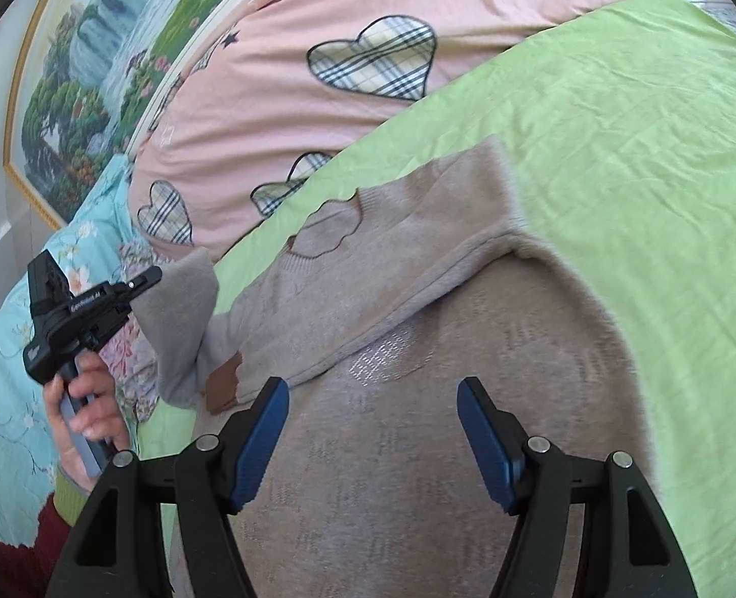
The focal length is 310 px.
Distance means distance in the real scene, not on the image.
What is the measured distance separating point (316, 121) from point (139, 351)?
63.6 centimetres

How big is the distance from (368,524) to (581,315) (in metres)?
0.17

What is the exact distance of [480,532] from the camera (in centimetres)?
10.3

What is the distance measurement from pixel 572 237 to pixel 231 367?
401 millimetres

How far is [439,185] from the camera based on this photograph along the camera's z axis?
0.985 feet

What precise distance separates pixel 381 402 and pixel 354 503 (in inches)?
2.92

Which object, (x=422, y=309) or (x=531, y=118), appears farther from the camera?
(x=531, y=118)

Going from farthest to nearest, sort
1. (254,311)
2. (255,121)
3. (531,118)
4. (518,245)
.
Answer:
1. (255,121)
2. (254,311)
3. (531,118)
4. (518,245)

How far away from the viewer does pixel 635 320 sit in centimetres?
10.8

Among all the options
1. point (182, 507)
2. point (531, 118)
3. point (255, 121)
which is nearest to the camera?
point (182, 507)

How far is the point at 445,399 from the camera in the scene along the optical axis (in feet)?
0.56

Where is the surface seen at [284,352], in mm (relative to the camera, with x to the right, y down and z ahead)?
(-89, 57, 322)

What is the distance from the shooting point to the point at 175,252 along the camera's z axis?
27.88 inches

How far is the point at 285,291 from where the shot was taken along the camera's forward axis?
0.38m

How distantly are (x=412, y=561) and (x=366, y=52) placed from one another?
0.59 meters

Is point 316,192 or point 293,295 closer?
point 293,295

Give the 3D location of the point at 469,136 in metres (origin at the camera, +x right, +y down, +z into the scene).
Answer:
(0.122, -0.196, 0.324)

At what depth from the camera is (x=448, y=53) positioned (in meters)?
0.37

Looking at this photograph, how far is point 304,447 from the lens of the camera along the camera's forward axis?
8.69 inches

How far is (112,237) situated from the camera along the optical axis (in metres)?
0.63

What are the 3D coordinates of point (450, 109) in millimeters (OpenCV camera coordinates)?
(120, -278, 383)

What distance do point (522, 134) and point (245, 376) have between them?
0.41 metres

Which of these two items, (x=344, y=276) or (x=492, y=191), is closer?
(x=492, y=191)
